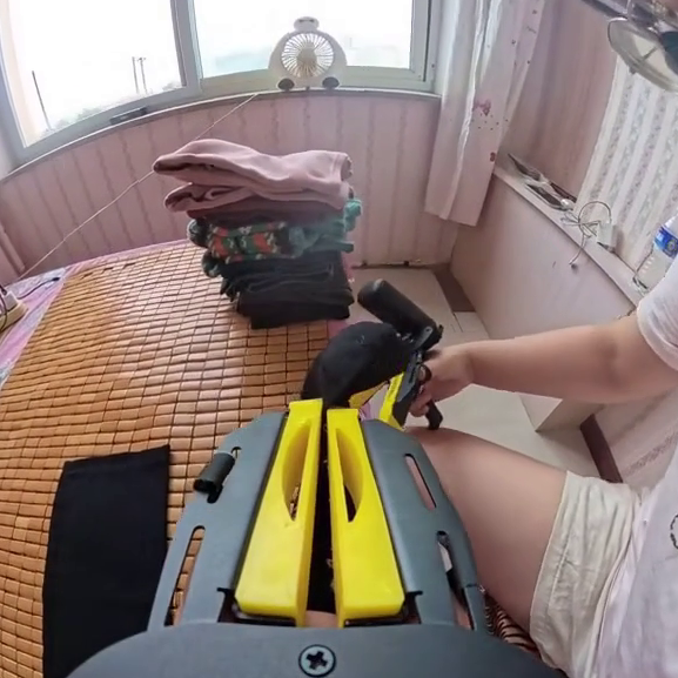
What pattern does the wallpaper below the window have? Vertical stripes
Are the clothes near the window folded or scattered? They are folded and stacked in a pile.
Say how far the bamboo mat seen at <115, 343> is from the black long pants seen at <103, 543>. 42.5 cm
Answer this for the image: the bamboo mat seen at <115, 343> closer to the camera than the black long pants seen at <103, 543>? No
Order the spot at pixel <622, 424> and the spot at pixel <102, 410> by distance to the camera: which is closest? The spot at pixel <102, 410>
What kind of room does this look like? A bedroom
